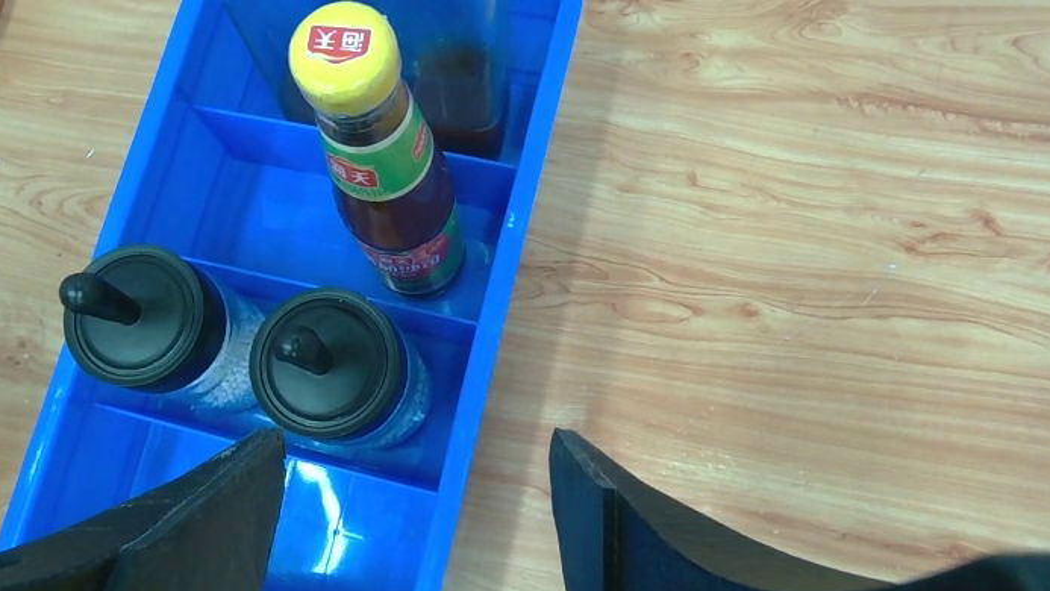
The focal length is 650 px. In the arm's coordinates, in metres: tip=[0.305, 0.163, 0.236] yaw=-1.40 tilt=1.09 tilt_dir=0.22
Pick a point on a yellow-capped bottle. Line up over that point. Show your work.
Yellow-capped bottle: pixel (391, 175)
Going straight down, the gripper lands at: (457, 475)
Error right in the picture ≈ -0.019 m
Error up in the picture ≈ 0.105 m
Picture right, in the arm's axes = (cos(yaw), sin(yaw)) = (cos(-1.40), sin(-1.40)) = (0.170, -0.985)
Picture up, in the arm's axes = (-sin(yaw), cos(yaw)) = (0.985, 0.170)
Move = error right × picture right + error up × picture up = -0.019 × (0.170, -0.985) + 0.105 × (0.985, 0.170) = (0.100, 0.037) m
Target = tip + move = (0.305, 0.163) + (0.100, 0.037) = (0.405, 0.200) m
Length of the move = √(0.100² + 0.037²) = 0.107 m
Already lined up (within 0.02 m)? 0.107 ≥ 0.02, so no
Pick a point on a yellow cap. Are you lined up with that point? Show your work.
Yellow cap: pixel (346, 61)
Going straight down, the gripper lands at: (457, 475)
Error right in the picture ≈ -0.025 m
Error up in the picture ≈ 0.115 m
Picture right, in the arm's axes = (cos(yaw), sin(yaw)) = (cos(-1.40), sin(-1.40)) = (0.170, -0.985)
Picture up, in the arm's axes = (-sin(yaw), cos(yaw)) = (0.985, 0.170)
Move = error right × picture right + error up × picture up = -0.025 × (0.170, -0.985) + 0.115 × (0.985, 0.170) = (0.109, 0.044) m
Target = tip + move = (0.305, 0.163) + (0.109, 0.044) = (0.414, 0.207) m
Length of the move = √(0.109² + 0.044²) = 0.118 m
Lined up (within 0.02 m)? 0.118 ≥ 0.02, so no
